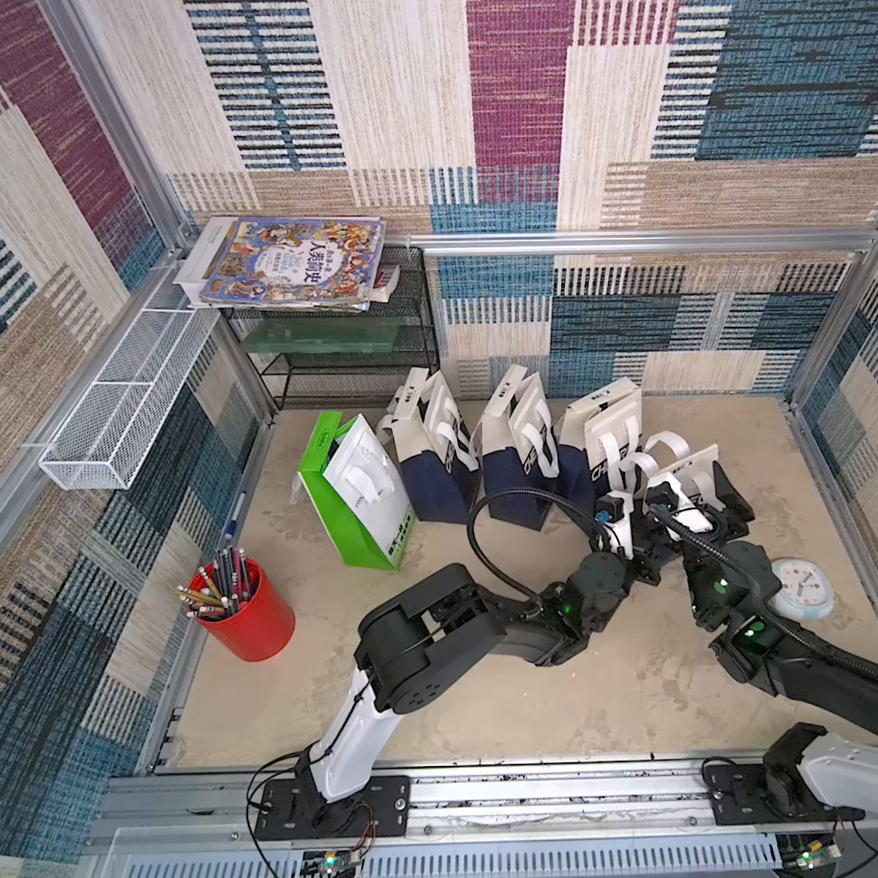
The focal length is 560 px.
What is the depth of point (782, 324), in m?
1.14
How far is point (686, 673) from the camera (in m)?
0.86
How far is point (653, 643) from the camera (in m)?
0.89
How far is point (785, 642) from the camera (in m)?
0.60
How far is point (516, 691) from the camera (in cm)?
85.0
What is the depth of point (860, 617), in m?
0.92
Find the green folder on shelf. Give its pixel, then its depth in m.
(298, 334), 1.003 m
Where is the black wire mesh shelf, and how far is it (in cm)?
(301, 358), 115.9 cm
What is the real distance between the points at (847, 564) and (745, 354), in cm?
47.3
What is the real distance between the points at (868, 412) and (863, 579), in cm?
31.0
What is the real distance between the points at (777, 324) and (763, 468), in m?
0.30
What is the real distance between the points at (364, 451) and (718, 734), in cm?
66.8
